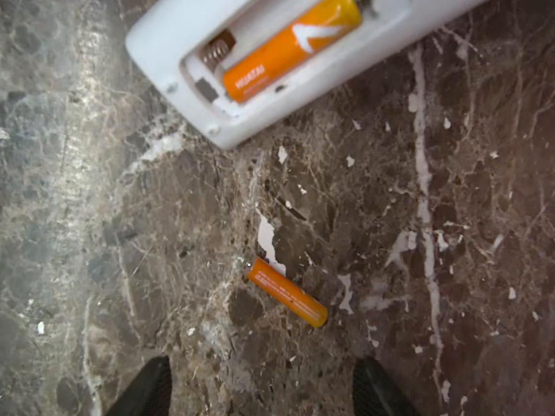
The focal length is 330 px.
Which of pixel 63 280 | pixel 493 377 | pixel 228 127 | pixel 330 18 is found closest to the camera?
pixel 330 18

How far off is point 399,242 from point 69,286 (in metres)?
0.157

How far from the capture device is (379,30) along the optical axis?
0.280 ft

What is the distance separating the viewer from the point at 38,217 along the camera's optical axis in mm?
134

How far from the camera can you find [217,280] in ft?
0.503

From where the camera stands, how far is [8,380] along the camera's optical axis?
13.9cm

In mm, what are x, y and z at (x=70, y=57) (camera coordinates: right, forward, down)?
(-87, 129, -59)

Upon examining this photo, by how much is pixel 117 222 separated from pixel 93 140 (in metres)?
0.035

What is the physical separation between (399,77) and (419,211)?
0.063m

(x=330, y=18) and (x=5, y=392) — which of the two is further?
(x=5, y=392)

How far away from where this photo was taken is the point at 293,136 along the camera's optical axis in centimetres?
15.3

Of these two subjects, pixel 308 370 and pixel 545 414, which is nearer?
pixel 308 370

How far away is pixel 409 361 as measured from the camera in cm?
18.0

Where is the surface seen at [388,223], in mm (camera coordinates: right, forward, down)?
(55, 168, 7)

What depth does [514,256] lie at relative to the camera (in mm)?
185

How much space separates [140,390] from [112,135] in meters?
0.099

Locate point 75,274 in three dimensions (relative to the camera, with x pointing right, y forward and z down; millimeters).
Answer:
(-89, 140, 27)

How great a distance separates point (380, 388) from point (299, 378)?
0.323 feet

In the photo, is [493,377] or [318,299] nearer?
[318,299]

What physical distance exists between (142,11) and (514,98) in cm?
18.7

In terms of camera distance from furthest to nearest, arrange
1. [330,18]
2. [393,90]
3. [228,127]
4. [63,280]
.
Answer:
1. [393,90]
2. [63,280]
3. [228,127]
4. [330,18]

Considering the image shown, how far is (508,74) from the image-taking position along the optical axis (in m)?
0.172

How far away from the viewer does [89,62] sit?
13.1cm
